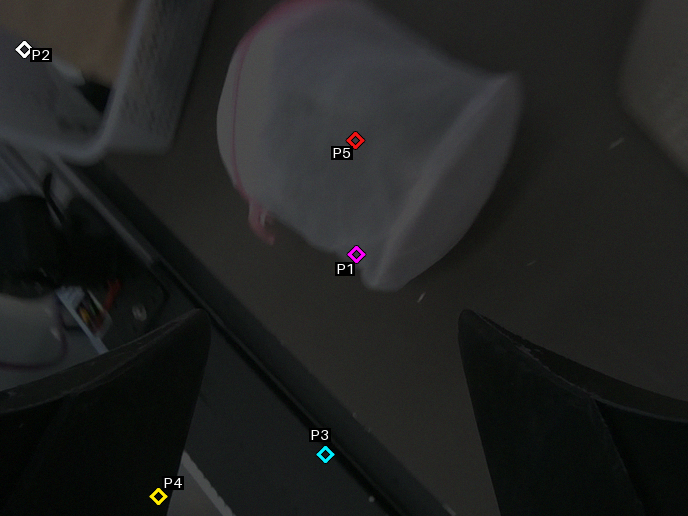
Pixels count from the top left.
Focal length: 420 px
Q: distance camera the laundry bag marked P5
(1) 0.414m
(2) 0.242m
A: 2
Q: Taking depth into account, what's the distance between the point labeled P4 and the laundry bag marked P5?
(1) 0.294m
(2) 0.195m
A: 2
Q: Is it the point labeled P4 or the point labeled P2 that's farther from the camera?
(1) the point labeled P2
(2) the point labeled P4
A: 1
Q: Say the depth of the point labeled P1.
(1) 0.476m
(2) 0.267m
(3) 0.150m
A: 2
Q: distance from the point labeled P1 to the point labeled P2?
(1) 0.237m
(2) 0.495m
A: 2
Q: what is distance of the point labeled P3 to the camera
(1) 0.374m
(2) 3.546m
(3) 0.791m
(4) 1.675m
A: 1
